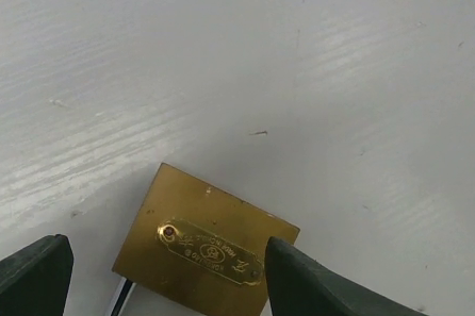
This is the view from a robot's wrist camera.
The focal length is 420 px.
Given the gripper's current pointing direction, how far ahead of the fingertips is the padlock at x=194, y=244, in millimeters? Just the number.
12
How far must I translate sideways so my jaws align with the padlock at x=194, y=244, in millimeters? Just the number. Use signs: + is right.
+11
